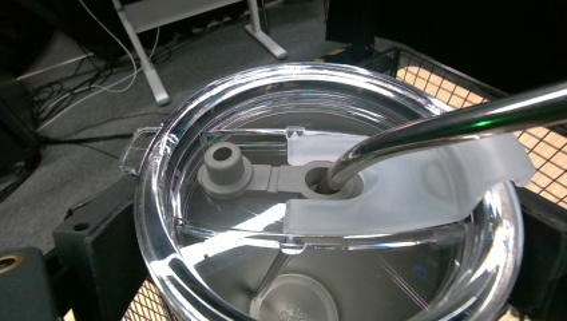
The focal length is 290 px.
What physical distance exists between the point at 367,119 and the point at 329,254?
0.073 meters

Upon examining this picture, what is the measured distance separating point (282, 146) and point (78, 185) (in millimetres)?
1483

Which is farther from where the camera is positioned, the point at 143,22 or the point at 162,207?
the point at 143,22

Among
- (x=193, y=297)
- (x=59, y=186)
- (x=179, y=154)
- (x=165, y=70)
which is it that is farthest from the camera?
(x=165, y=70)

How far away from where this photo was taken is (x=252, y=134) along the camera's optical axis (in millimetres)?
110

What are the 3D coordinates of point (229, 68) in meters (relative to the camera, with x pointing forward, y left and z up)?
(1.792, 0.336, 0.568)

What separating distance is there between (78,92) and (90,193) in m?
0.847

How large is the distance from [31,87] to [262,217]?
2.317 meters

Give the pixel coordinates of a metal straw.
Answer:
(455, 121)

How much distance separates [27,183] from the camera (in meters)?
1.303

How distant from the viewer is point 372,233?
0.258 feet

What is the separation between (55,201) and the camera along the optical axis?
1.224 meters

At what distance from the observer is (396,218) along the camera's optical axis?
0.080m

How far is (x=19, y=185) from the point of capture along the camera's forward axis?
1.295 metres

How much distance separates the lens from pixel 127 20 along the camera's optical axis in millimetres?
1543

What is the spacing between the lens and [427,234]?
0.079m

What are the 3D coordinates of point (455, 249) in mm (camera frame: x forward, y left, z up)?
(78, -46, -24)

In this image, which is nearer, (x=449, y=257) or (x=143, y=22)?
(x=449, y=257)
